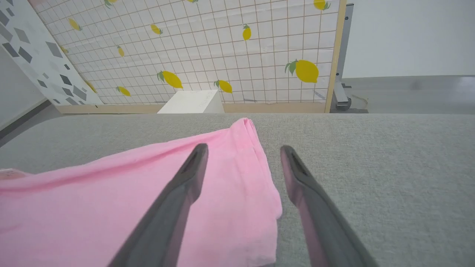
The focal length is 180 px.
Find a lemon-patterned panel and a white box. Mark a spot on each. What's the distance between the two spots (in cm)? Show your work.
Lemon-patterned panel: at (222, 48), depth ≈ 69.1 cm
White box: at (193, 102), depth ≈ 78.0 cm
Difference across the image ≈ 23.2 cm
Depth difference = 78.0 − 69.1 = 8.9 cm
Distance = √(difference across the image² + depth difference²) = √(23.2² + 8.9²) = 24.8 cm
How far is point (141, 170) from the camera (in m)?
0.20
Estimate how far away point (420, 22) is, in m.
0.61
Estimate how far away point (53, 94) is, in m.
1.17
